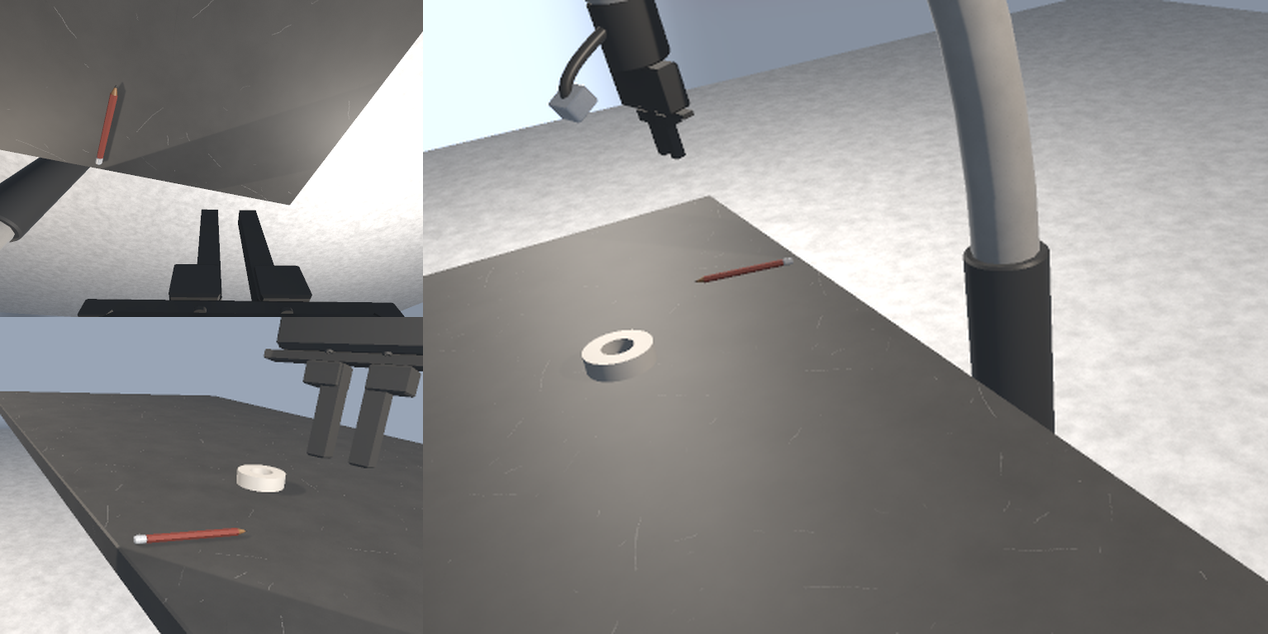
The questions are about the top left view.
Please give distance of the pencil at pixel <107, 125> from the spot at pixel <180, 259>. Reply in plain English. Between the pencil at pixel <107, 125> and the spot at pixel <180, 259>, the distance is 2.13m.
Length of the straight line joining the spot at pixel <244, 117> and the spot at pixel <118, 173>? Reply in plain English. From the spot at pixel <244, 117> to the spot at pixel <118, 173> it is 1.29m.
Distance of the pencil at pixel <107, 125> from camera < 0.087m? no
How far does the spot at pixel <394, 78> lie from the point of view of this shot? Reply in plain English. The estimated depth of the spot at pixel <394, 78> from the camera is 0.93m.
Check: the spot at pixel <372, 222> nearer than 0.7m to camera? no
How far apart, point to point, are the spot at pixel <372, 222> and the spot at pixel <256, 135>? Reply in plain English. From the spot at pixel <372, 222> to the spot at pixel <256, 135> it is 2.12m.
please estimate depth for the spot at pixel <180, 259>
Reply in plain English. The distance between the camera and the spot at pixel <180, 259> comes out to 1.95m.
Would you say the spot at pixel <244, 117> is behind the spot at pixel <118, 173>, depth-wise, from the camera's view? no
